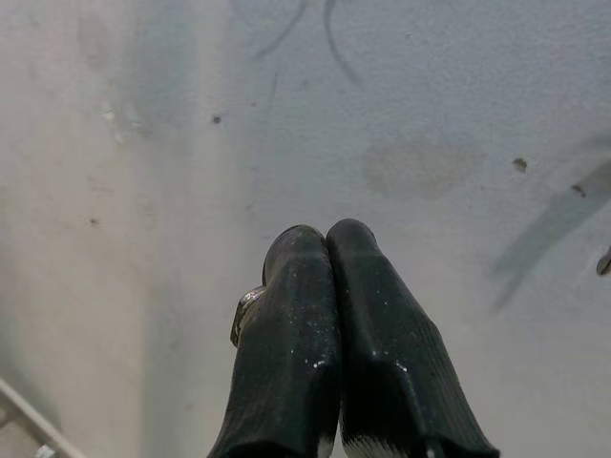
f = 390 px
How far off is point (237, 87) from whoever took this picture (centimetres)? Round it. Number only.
32
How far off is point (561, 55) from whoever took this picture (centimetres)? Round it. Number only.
20
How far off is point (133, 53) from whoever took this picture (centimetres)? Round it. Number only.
37
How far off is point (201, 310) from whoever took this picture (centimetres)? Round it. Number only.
43
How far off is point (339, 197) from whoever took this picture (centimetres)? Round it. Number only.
30
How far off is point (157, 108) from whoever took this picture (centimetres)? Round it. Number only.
37
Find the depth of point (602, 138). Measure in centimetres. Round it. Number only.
20
